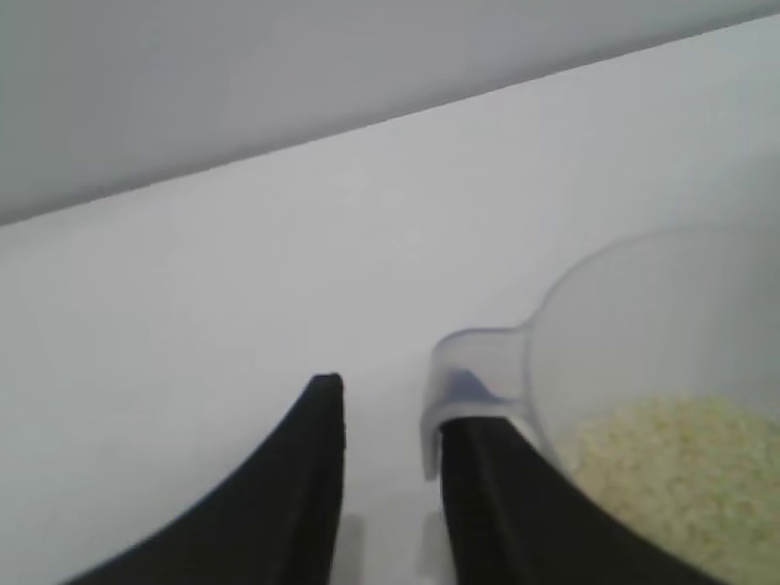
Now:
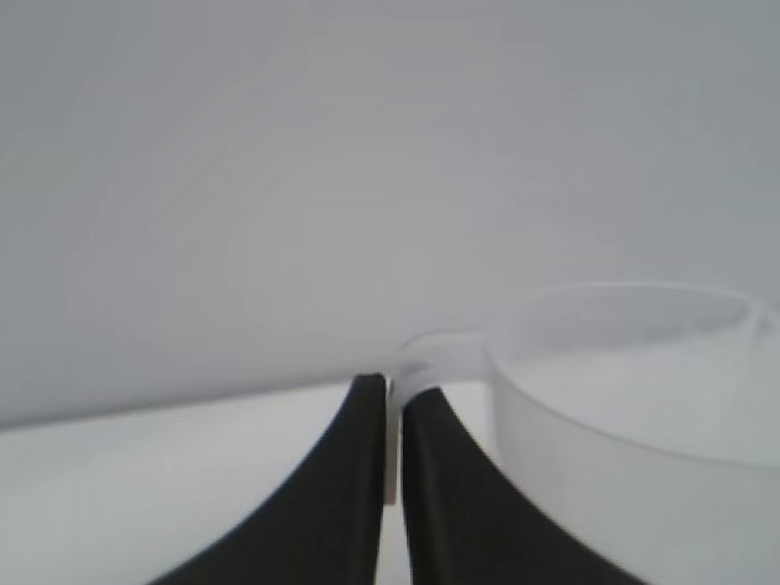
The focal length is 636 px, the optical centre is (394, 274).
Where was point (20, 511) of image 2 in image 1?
out of view
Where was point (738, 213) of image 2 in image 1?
out of view
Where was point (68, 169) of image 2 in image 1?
out of view
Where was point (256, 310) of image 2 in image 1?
[150, 79]
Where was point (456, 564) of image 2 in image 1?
on the gripper
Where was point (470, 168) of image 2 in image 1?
out of view
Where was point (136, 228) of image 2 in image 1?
out of view
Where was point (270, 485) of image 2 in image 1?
[193, 243]
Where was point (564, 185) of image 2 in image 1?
out of view
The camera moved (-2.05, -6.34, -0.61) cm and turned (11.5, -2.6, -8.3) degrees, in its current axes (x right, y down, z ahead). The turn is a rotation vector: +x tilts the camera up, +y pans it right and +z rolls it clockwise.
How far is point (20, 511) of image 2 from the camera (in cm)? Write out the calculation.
Same point in image 1: out of view, so can't triangulate
Estimated depth: about 27.6 cm
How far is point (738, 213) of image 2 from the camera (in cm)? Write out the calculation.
Same point in image 1: out of view, so can't triangulate
Estimated depth: about 35.2 cm
